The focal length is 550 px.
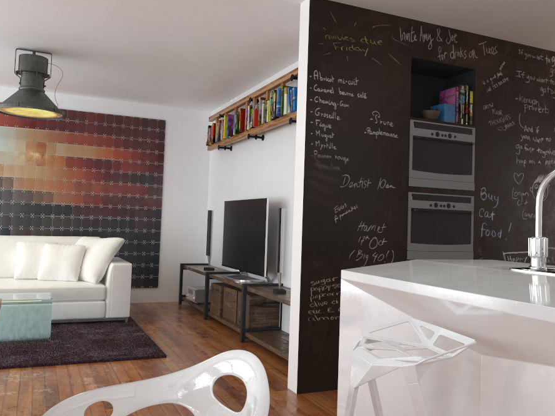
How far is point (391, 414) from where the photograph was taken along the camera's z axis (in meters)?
1.95

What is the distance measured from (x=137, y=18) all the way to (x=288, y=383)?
2773 mm

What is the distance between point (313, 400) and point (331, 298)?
627 mm

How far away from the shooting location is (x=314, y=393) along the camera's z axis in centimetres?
346

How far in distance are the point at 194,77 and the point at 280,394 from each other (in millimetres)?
3448

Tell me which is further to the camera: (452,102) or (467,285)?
(452,102)

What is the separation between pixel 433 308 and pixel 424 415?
421mm

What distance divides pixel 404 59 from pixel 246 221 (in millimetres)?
2314

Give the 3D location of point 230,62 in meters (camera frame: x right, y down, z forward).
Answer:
(-0.43, -1.34, 5.05)

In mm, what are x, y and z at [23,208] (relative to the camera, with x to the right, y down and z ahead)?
(-2928, 2, 6478)

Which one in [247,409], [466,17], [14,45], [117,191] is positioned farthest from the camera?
[117,191]

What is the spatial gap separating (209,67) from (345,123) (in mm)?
2124

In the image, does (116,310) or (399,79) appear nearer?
(399,79)

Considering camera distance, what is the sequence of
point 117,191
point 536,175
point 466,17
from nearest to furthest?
point 466,17
point 536,175
point 117,191

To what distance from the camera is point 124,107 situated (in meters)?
6.95

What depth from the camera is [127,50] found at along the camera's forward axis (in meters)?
4.84

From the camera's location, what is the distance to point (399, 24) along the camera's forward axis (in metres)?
3.78

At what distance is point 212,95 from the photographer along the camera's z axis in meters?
6.42

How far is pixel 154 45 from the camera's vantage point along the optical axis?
4.65 meters

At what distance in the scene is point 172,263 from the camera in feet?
23.5

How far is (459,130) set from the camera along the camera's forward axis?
3.97 metres

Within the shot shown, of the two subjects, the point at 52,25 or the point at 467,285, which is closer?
the point at 467,285

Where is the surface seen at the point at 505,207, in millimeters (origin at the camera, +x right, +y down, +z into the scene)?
(1722, -7, 4144)
